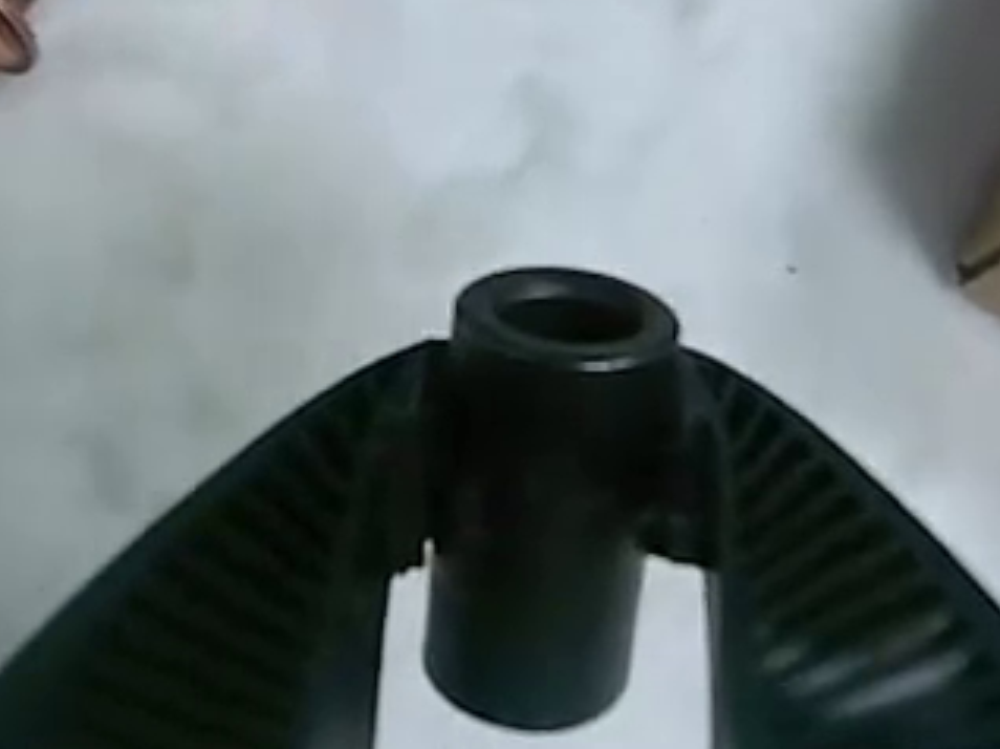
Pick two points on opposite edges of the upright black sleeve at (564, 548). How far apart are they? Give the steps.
Actual span ≈ 4.1 cm
Edges: (562, 729), (569, 272)
Apparent span = √((569 − 562)² + (729 − 272)²) = 457 px
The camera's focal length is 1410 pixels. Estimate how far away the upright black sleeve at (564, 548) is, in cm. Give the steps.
Depth = focal length × actual span ÷ apparent span = 1410 × 4.1 ÷ 457 = 12.6 cm
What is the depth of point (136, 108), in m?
0.191
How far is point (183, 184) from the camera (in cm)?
18.8
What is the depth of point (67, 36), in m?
0.192
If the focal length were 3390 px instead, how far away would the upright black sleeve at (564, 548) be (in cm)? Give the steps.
Depth = focal length × actual span ÷ apparent span = 3390 × 4.1 ÷ 457 = 30.4 cm
